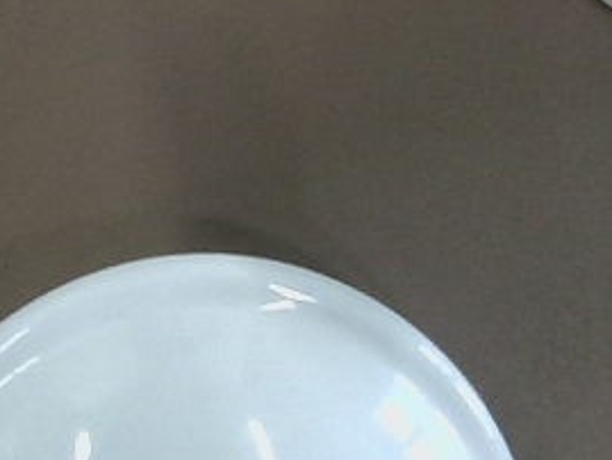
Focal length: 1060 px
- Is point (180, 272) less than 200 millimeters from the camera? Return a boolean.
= true
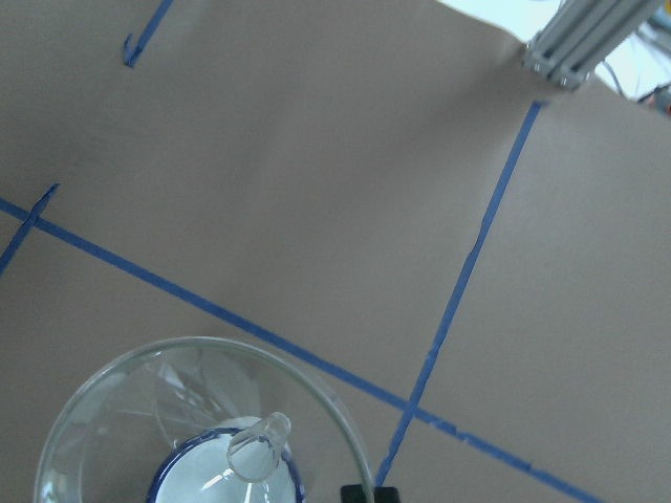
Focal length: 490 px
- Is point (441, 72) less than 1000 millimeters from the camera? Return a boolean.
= true
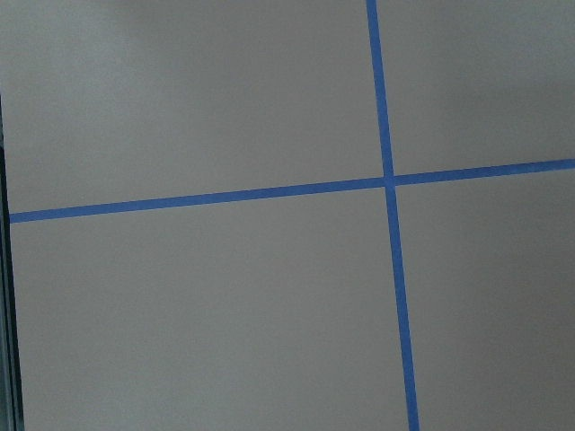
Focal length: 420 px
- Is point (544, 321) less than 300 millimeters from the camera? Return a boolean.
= false
